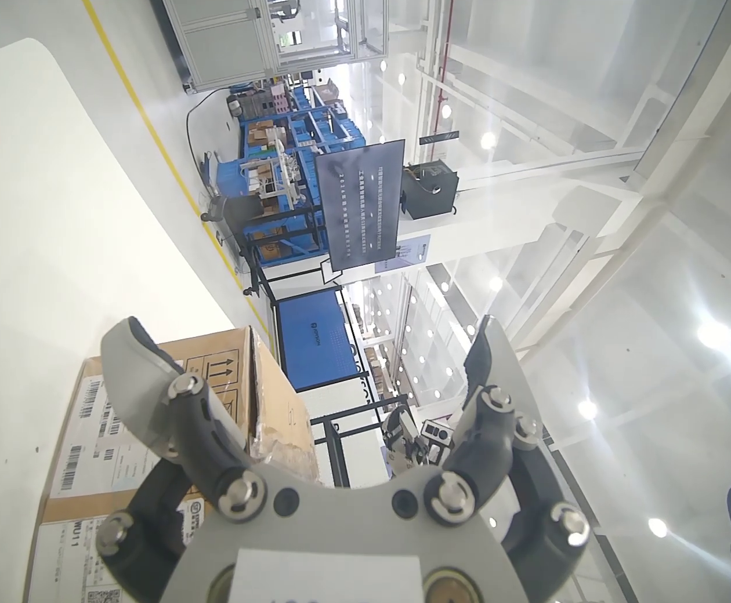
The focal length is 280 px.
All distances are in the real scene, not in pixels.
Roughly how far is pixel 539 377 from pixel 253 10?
1078.9cm

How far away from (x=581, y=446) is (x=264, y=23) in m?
11.70

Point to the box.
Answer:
(212,348)

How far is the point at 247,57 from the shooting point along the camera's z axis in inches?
95.92

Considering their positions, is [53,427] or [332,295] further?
[332,295]

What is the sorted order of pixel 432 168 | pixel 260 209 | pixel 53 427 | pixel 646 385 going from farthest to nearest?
pixel 646 385, pixel 432 168, pixel 260 209, pixel 53 427

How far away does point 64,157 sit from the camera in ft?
0.81

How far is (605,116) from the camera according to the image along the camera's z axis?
5.83 meters

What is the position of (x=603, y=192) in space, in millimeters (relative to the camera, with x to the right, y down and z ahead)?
(3622, -1666, 4253)

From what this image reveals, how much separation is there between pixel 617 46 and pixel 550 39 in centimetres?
177.7

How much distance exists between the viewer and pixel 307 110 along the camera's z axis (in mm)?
5253

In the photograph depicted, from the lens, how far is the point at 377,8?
2578 millimetres

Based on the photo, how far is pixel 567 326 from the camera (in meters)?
7.81

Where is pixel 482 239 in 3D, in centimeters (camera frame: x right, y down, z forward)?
(188.1, -100.4, 457.5)

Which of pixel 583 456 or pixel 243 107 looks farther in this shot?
pixel 583 456

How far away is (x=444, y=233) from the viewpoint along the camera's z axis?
4217 millimetres

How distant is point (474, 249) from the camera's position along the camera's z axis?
4693 millimetres

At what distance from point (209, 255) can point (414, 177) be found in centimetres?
279.5
